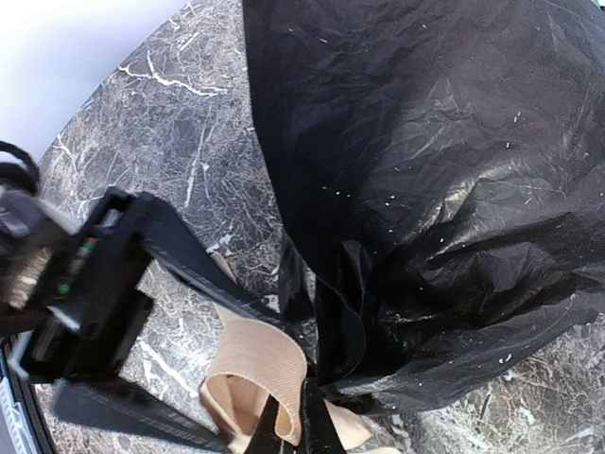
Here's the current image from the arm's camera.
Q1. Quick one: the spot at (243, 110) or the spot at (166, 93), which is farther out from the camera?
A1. the spot at (166, 93)

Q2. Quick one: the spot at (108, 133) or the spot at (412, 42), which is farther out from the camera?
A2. the spot at (108, 133)

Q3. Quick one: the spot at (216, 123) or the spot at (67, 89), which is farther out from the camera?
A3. the spot at (67, 89)

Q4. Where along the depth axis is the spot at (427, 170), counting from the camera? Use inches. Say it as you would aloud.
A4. five inches

